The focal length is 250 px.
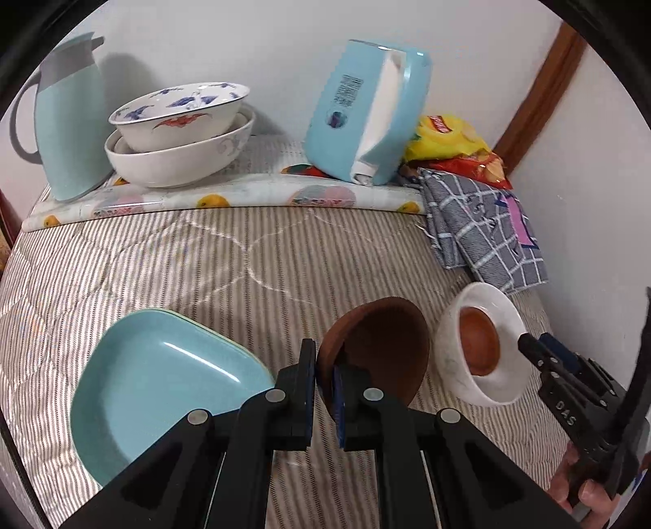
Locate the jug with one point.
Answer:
[69, 121]

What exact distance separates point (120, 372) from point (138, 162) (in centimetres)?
19.2

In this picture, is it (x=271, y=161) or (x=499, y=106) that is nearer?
(x=271, y=161)

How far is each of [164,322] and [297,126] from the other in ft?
1.241

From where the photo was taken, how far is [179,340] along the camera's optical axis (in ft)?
0.515

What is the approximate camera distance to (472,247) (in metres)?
0.258

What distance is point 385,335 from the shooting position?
0.135 meters

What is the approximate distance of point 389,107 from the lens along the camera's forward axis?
0.208m

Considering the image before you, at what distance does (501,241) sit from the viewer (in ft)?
1.036

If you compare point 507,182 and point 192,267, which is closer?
point 192,267

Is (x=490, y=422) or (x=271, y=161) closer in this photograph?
(x=490, y=422)

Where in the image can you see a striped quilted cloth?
[204, 261]

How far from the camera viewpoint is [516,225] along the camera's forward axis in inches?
12.82

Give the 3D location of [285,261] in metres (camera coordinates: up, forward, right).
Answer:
(0.021, 0.243, -0.035)

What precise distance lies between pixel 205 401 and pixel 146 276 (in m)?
0.132

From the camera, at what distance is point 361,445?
0.208ft

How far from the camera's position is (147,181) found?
8.06 inches

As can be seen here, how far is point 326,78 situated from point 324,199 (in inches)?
9.18

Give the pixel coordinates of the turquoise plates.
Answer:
[158, 387]

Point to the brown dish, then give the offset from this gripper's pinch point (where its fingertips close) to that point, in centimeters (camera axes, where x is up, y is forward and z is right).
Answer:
(377, 346), offset (-0.1, 0.5, 3.2)

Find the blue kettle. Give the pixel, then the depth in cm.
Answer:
[366, 110], 23.6 cm

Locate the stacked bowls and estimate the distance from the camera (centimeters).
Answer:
(179, 134), 18.7 centimeters

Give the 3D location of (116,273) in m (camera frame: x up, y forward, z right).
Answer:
(0.009, 0.188, -0.206)
